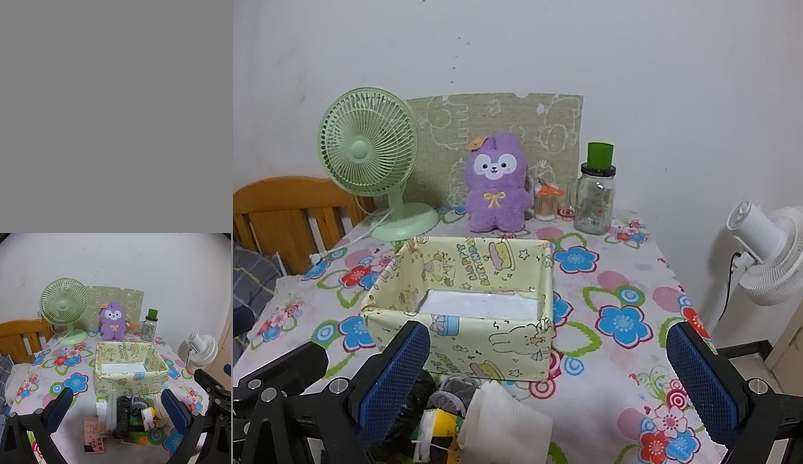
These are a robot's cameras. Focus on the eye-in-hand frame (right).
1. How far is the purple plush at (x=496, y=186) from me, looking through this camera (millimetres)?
About 588 millimetres.
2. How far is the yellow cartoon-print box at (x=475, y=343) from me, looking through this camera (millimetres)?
About 254 millimetres.
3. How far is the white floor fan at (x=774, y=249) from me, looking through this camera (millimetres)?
About 499 millimetres.
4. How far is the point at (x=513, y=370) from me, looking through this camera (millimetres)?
About 271 millimetres.
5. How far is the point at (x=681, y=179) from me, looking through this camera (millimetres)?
About 657 millimetres.
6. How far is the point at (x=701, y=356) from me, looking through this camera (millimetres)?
About 74 millimetres.
